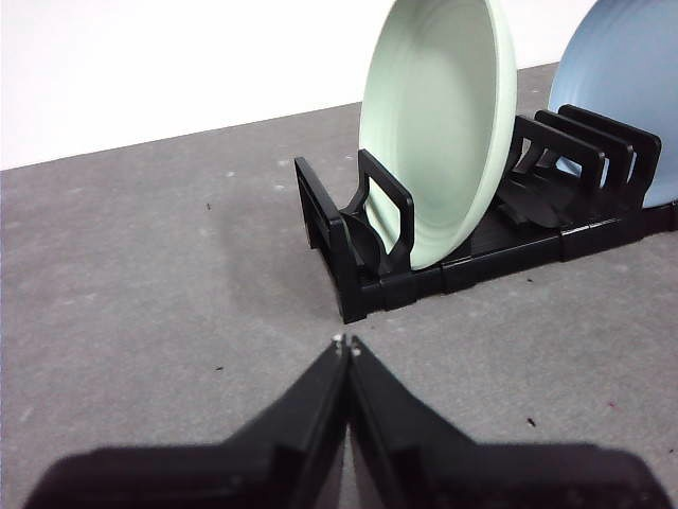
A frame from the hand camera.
Is pixel (x=400, y=374) further away from the camera than pixel (x=199, y=279)?
A. Yes
B. No
Answer:
B
Could you estimate how far pixel (x=29, y=107) is from the camera?
A. 17 cm
B. 34 cm
C. 67 cm
D. 8 cm
Answer:
C
What's the distance from my viewpoint to pixel (x=52, y=218)?
A. 94 cm
B. 17 cm
C. 53 cm
D. 30 cm
Answer:
C
Camera-to-pixel (x=583, y=276) range?
A. 20 cm
B. 12 cm
C. 7 cm
D. 34 cm
Answer:
D
Pixel (x=199, y=279) is how far from pixel (x=583, y=276)?
A. 4 cm
B. 7 cm
C. 14 cm
D. 29 cm
Answer:
D
Pixel (x=434, y=303) closer than pixel (x=353, y=230)?
A. No
B. Yes
Answer:
B
How far is it from pixel (x=400, y=374) over to pixel (x=434, y=303)?
A. 7 cm
B. 10 cm
Answer:
A
Distance, pixel (x=353, y=230) to pixel (x=29, y=107)?
A. 56 cm
B. 28 cm
Answer:
A
